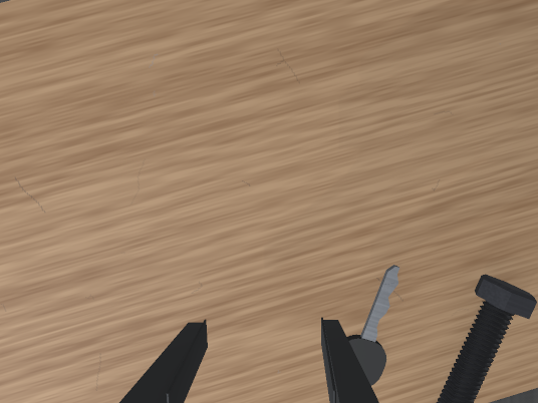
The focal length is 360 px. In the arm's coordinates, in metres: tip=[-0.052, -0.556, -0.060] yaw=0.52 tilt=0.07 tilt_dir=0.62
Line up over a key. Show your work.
Key: at (368, 336)
Where the gripper would land: (264, 289)
Error right in the picture ≈ 0.041 m
Error up in the picture ≈ -0.021 m
Picture right, in the arm's axes = (cos(yaw), sin(yaw)) = (cos(0.52), sin(0.52)) = (0.868, 0.497)
Picture up, in the arm's axes = (-sin(yaw), cos(yaw)) = (-0.497, 0.868)
Move = error right × picture right + error up × picture up = 0.041 × (0.868, 0.497) + (-0.021) × (-0.497, 0.868) = (0.046, 0.002) m
Goal = tip + move = (-0.052, -0.556) + (0.046, 0.002) = (-0.006, -0.554) m
Length of the move = √(0.046² + 0.002²) = 0.046 m
Lined up to begin with (within 0.02 m)? 0.046 ≥ 0.02, so no
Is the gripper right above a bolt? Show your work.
Bolt: at (477, 354)
Where the gripper would land: (264, 289)
Error right in the picture ≈ 0.082 m
Error up in the picture ≈ -0.026 m
Picture right, in the arm's axes = (cos(yaw), sin(yaw)) = (cos(0.52), sin(0.52)) = (0.868, 0.497)
Picture up, in the arm's axes = (-sin(yaw), cos(yaw)) = (-0.497, 0.868)
Move = error right × picture right + error up × picture up = 0.082 × (0.868, 0.497) + (-0.026) × (-0.497, 0.868) = (0.084, 0.018) m
Goal = tip + move = (-0.052, -0.556) + (0.084, 0.018) = (0.032, -0.538) m
Length of the move = √(0.084² + 0.018²) = 0.086 m
Lined up (within 0.02 m)? 0.086 ≥ 0.02, so no
